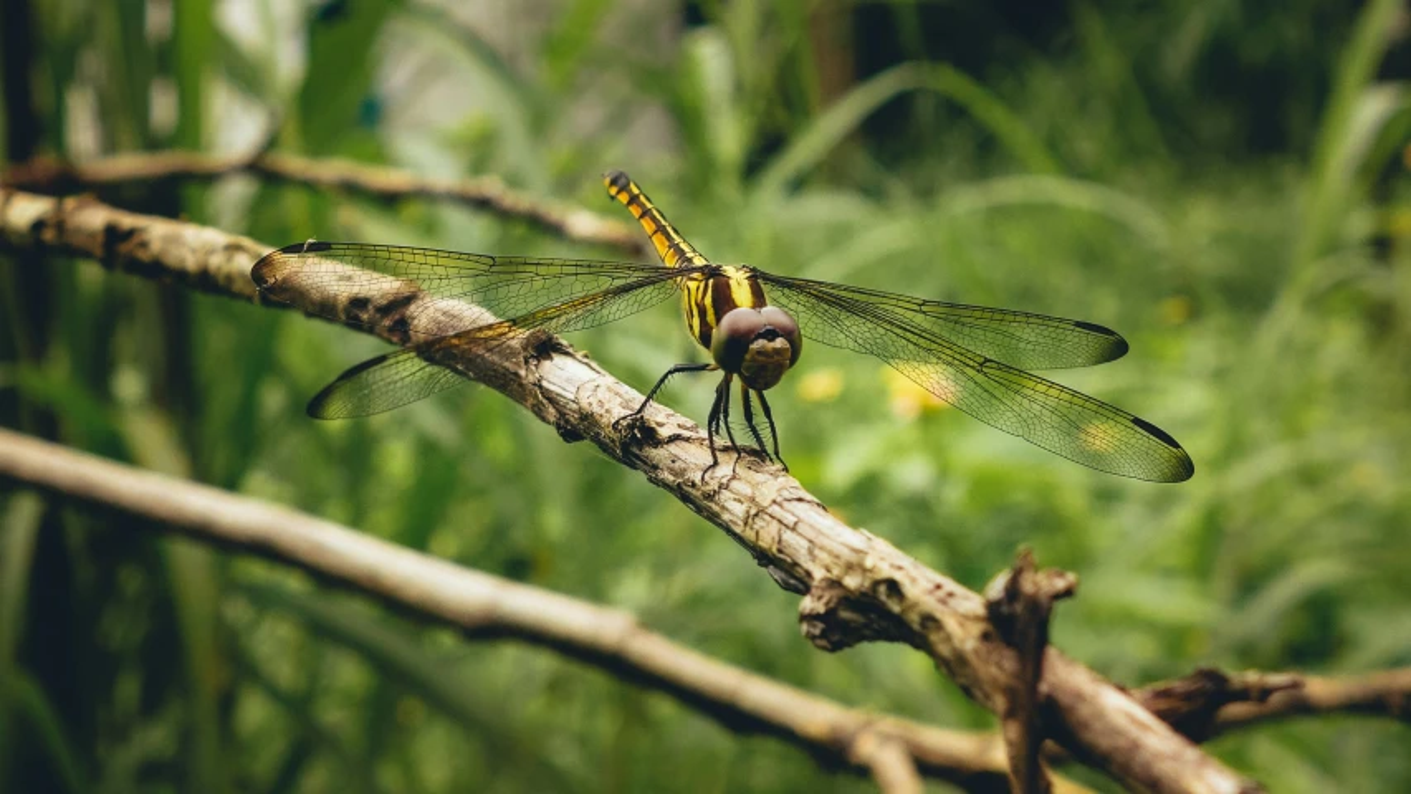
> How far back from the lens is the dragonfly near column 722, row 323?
Somewhere near 9.1 centimeters.
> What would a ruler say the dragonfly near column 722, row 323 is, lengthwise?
Around 6.8 centimeters, longest side.
